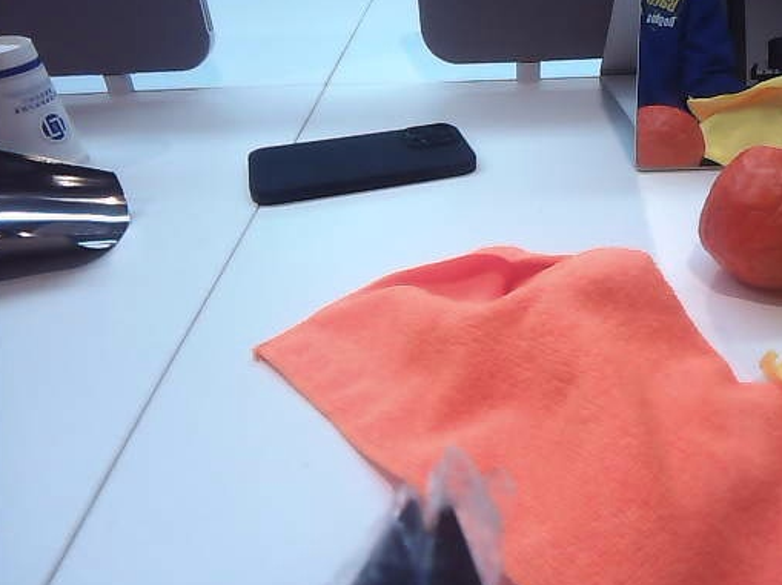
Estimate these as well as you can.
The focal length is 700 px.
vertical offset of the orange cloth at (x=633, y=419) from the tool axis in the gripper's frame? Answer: 8.8 centimeters down
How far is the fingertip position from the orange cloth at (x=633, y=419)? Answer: 15.8 centimeters
